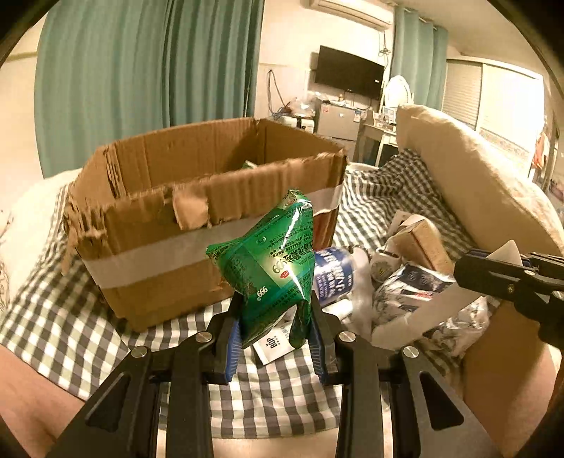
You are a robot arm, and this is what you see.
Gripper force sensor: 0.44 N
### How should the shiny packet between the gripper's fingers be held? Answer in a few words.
Gently, without crushing or tearing it.

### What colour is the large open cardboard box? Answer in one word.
Brown

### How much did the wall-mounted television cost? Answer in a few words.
Can't tell from the photo.

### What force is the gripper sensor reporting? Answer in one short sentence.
The gripper force sensor reads 0.44 N.

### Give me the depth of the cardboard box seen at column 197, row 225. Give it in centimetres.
13.0

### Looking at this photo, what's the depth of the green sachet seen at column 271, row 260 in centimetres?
9.4

